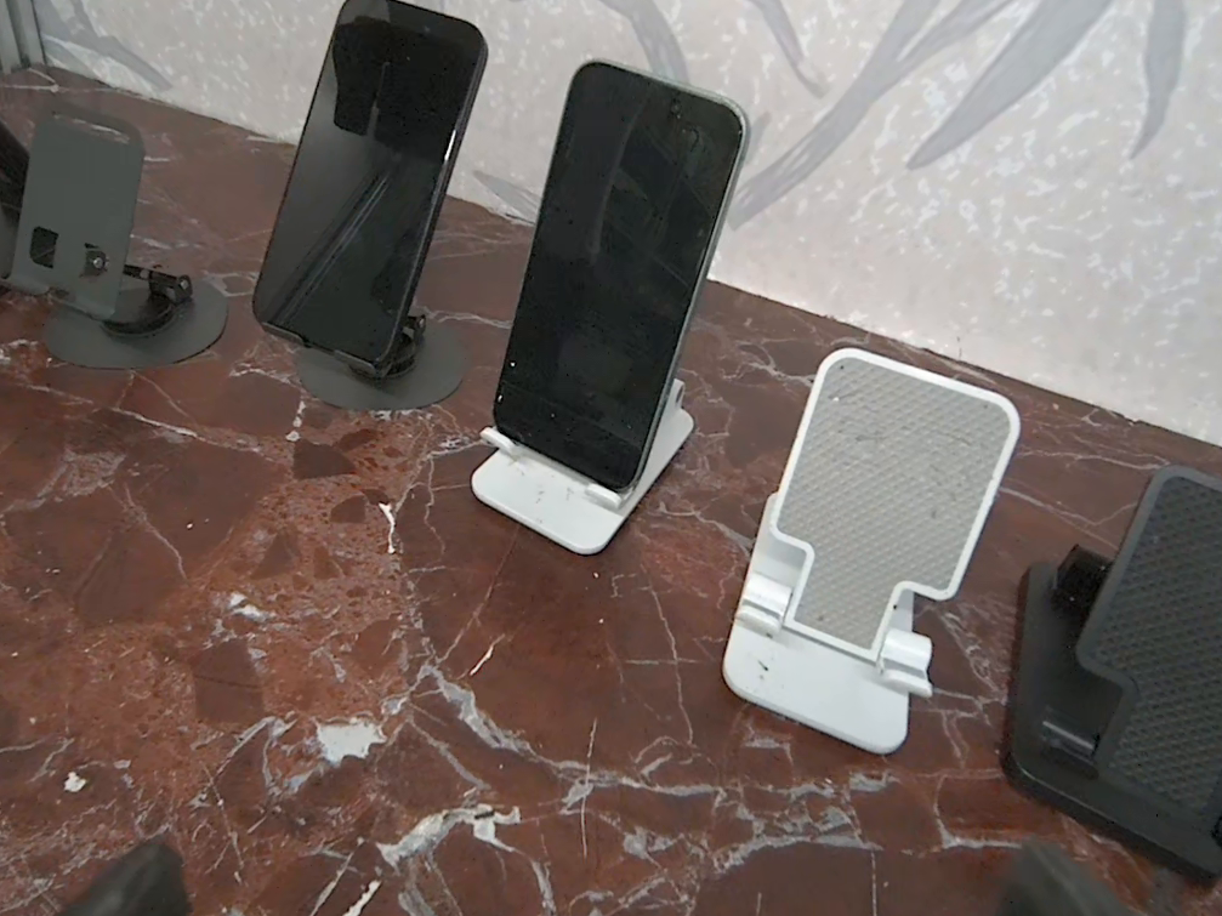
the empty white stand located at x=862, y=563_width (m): 0.069
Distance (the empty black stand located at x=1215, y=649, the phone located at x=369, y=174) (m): 0.353
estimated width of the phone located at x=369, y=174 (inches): 2.8
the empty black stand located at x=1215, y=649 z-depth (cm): 25.4
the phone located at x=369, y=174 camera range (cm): 36.3
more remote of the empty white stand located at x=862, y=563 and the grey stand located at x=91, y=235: grey stand
